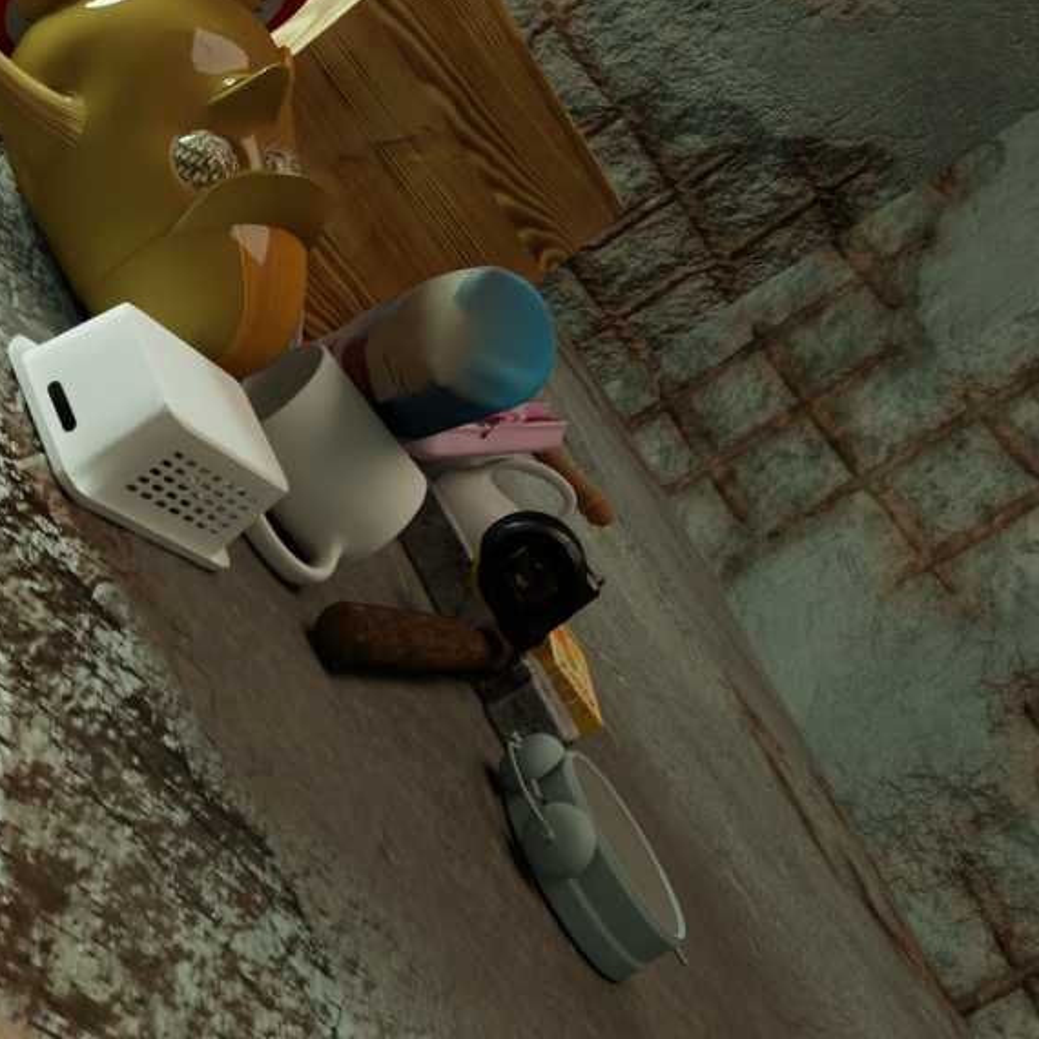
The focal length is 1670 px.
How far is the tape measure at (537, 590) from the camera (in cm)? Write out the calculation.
Edges: (494, 522), (566, 622)
Real size ≈ 7.3 cm
Size in the image = √((566 - 494)² + (622 - 522)²) = 123 px
Depth = focal length × real size / size in the image = 1670 × 7.3 / 123 = 99.1 cm
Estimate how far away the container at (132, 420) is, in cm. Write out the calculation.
Edges: (14, 337), (259, 517)
Real size ≈ 12.6 cm
Size in the image = √((259 - 14)² + (517 - 337)²) = 304 px
Depth = focal length × real size / size in the image = 1670 × 12.6 / 304 = 69.2 cm
